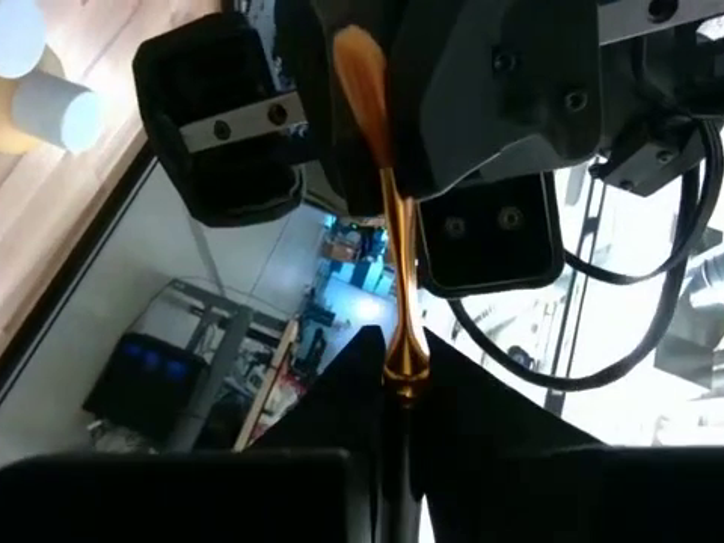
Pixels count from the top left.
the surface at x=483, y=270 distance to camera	17 cm
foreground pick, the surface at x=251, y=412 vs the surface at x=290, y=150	The surface at x=290, y=150
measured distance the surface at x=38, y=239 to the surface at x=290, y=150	40 cm
